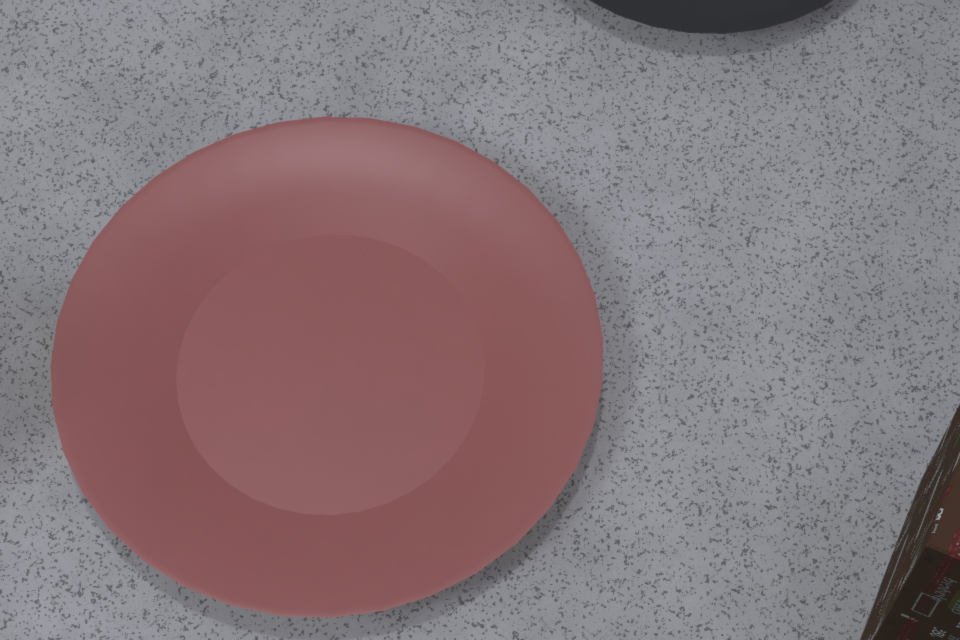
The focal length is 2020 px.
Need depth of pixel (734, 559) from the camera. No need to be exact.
70 cm

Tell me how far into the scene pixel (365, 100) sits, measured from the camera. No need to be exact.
78 cm

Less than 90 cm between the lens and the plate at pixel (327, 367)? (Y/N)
Y

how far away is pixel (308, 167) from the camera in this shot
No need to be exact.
75 cm

